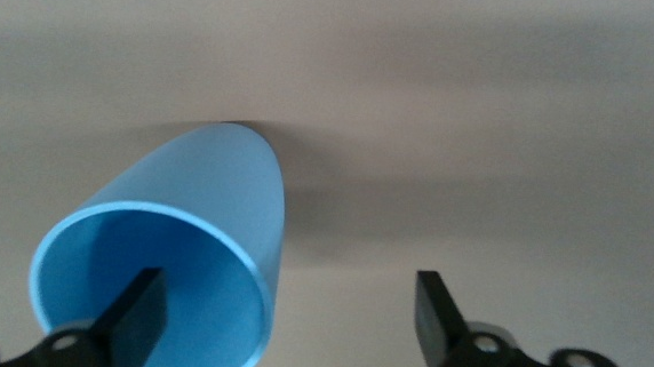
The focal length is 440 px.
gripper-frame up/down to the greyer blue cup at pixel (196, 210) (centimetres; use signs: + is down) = -3.7
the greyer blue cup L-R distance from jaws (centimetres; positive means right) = -2.8
